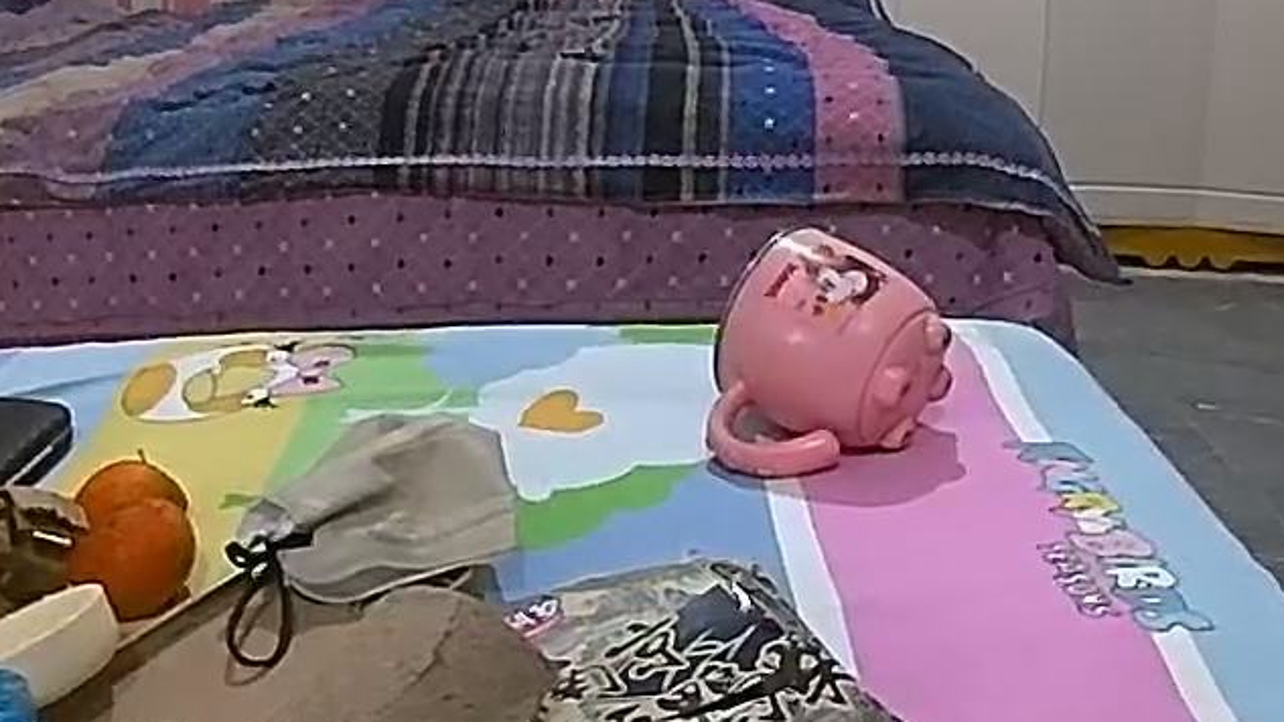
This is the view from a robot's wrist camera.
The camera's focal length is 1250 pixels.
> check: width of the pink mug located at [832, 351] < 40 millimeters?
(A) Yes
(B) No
B
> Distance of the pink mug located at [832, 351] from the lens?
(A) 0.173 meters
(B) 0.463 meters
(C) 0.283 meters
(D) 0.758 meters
B
